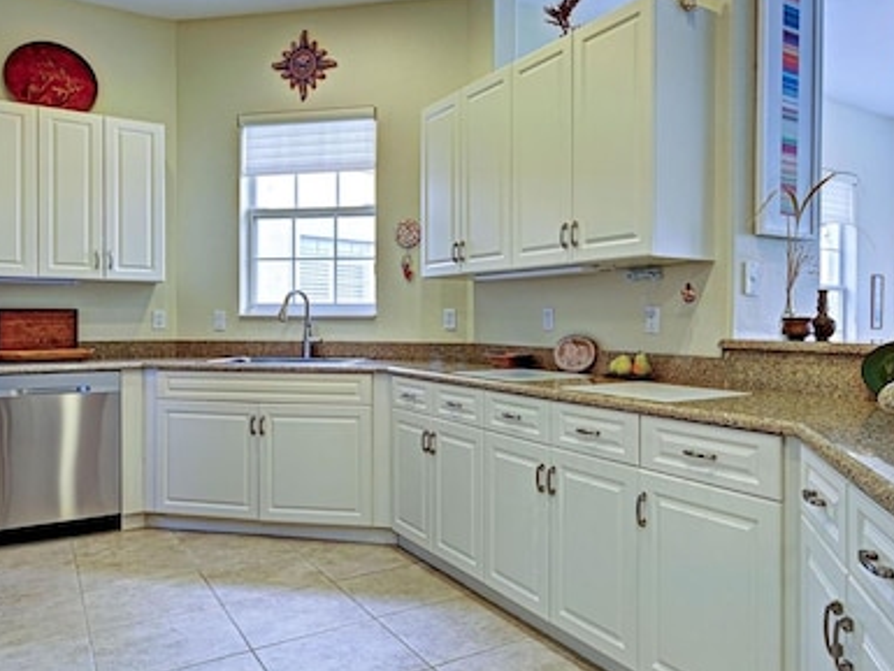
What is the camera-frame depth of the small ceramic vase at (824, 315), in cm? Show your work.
Edges: (821, 288), (825, 342)
Actual size across the view ≈ 18.1 cm
Size in pixels = √((825 - 821)² + (342 - 288)²) = 54 px
Focal length ≈ 750 px
Distance = focal length × actual size / size in pixels = 750 × 18.1 / 54 = 251.4 cm
